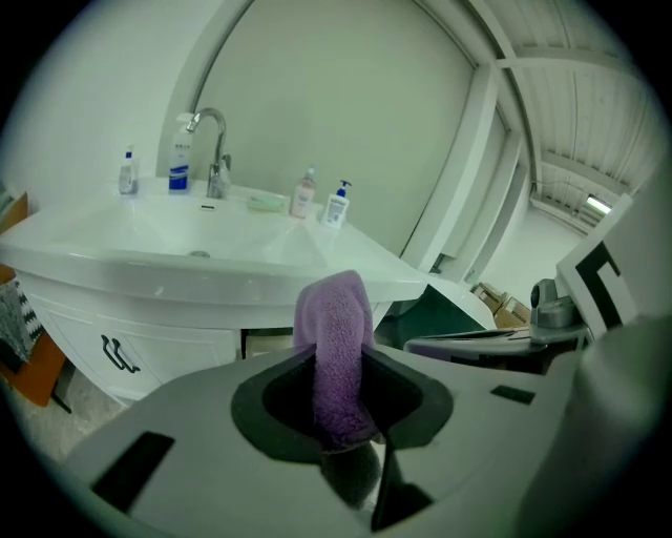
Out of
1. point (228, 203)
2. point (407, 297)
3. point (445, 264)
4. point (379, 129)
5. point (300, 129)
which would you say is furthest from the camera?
point (445, 264)

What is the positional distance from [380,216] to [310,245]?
82.9 centimetres

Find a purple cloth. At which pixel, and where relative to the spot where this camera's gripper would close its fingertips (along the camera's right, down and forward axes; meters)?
(334, 347), offset (-0.010, -0.010, -0.028)

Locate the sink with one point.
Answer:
(158, 252)

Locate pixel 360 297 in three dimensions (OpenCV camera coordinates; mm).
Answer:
(16, 21, 108)

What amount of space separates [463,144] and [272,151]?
4.381 ft

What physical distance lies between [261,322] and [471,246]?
2.235 m

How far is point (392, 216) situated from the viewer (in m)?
1.085

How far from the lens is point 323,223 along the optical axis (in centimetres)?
55.1

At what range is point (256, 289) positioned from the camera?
16.8 centimetres

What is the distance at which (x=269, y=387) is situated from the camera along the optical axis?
2.06 inches

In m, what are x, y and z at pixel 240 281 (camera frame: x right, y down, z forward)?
(-0.105, 0.015, 0.155)

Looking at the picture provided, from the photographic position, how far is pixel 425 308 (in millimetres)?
798

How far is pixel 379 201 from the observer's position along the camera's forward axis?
3.200 ft

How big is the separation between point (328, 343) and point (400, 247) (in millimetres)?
1345

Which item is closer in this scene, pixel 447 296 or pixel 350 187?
pixel 447 296

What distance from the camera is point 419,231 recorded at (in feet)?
3.947

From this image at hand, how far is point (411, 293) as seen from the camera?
0.308m

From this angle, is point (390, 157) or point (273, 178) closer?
point (273, 178)
